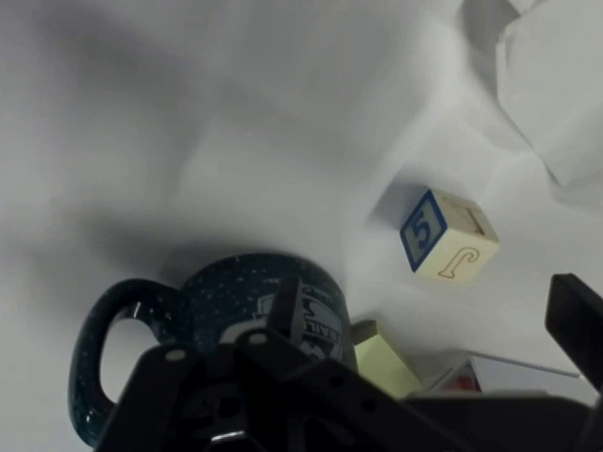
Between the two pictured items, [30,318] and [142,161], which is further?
[30,318]

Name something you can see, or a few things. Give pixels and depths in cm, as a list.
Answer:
- mug cup [219, 301]: 21.1 cm
- cube [450, 236]: 19.4 cm

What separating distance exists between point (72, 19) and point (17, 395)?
24.5cm

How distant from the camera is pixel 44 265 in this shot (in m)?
0.230

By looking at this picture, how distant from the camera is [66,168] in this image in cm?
19.6

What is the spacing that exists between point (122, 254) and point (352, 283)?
11.9 centimetres

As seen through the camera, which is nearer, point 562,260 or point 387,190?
point 387,190

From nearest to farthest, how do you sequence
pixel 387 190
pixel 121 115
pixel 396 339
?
pixel 121 115, pixel 387 190, pixel 396 339

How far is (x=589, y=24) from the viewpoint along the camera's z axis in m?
0.158

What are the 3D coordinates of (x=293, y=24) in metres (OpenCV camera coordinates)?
(-0.003, -0.071, 0.164)

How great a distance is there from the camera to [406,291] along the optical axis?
26.4 centimetres

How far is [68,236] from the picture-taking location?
0.219m

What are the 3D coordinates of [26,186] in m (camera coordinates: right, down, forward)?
(-0.113, -0.016, 0.201)

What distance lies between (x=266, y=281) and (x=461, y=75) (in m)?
0.123

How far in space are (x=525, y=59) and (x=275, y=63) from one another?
91 mm

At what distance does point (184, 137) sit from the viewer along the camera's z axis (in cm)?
19.0

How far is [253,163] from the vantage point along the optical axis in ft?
0.658

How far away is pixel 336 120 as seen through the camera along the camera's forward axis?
0.190 metres
